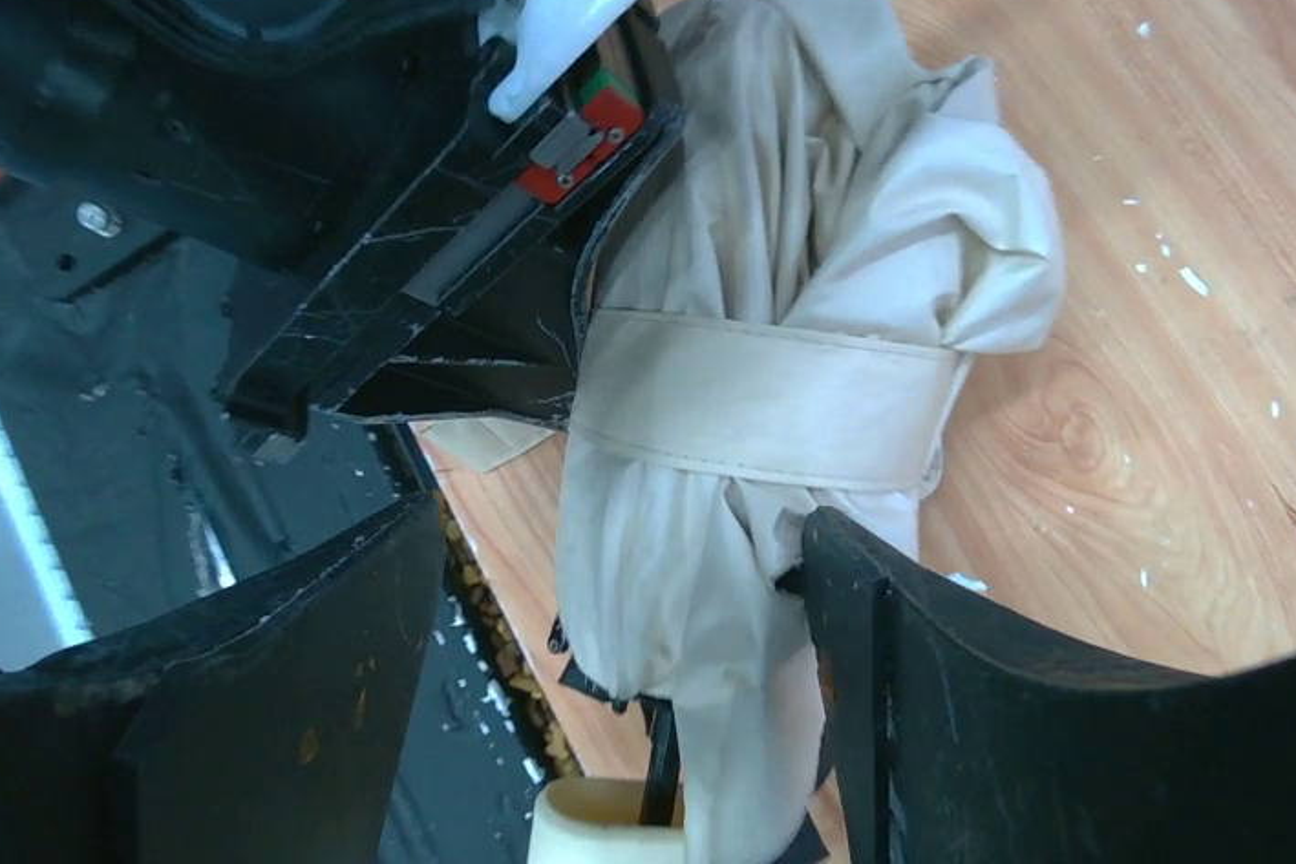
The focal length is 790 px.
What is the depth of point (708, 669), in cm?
15.6
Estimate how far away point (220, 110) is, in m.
0.103
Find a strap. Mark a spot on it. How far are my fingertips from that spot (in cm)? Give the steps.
Where the fingertips would meet: pixel (618, 516), depth ≈ 14.9 cm
Strap: pixel (713, 397), depth ≈ 15.2 cm
Ahead = object depth - fingertip depth = 15.2 - 14.9 = 0.3 cm
Right of the fingertips ≈ 1.8 cm
Down from the fingertips ≈ -2.3 cm
Straight-line distance = √(ahead² + right² + down²) = √(0.3² + 1.8² + (-2.3)²) = 2.9 cm
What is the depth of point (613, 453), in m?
0.163
